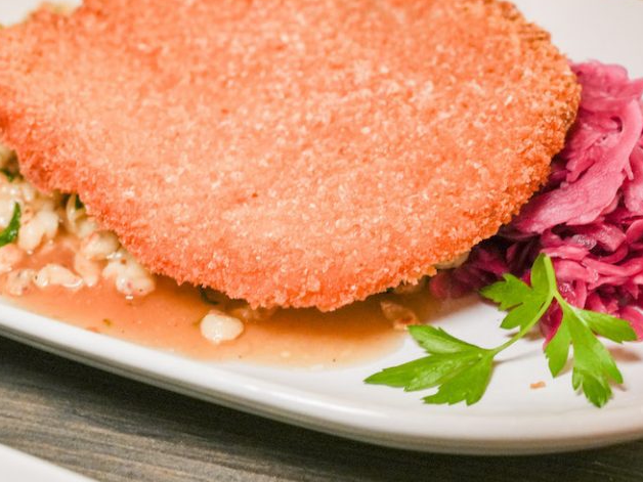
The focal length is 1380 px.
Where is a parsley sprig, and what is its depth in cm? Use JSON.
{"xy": [522, 315], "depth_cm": 39.9}
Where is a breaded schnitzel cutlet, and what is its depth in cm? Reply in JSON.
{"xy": [285, 121], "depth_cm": 44.6}
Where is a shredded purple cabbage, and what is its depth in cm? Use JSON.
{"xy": [619, 210], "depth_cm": 42.0}
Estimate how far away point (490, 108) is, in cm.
43.6
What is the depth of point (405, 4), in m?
0.492
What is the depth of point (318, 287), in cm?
40.3
